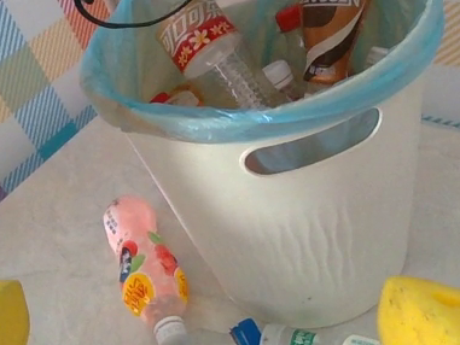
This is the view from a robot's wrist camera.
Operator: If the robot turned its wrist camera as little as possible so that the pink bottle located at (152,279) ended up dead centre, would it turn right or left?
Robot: Left.
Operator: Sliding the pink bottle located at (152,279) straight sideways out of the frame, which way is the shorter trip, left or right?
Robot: Left.
